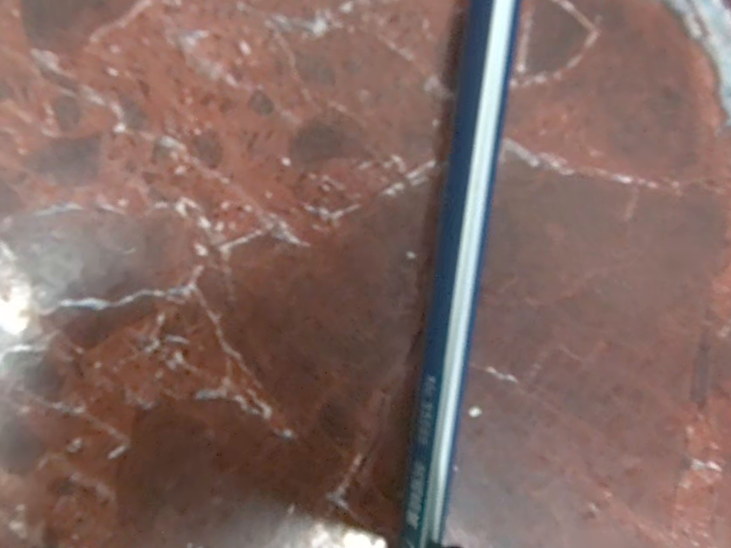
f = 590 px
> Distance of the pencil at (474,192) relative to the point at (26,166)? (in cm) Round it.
approximately 7 centimeters
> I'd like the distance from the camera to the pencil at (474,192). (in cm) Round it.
approximately 9 centimeters
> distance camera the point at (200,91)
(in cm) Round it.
approximately 8 centimeters
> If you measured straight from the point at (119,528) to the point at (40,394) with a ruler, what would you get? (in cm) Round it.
approximately 3 centimeters
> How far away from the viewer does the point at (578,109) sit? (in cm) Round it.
approximately 10 centimeters
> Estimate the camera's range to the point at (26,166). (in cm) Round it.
approximately 8 centimeters
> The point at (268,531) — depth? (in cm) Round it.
approximately 10 centimeters
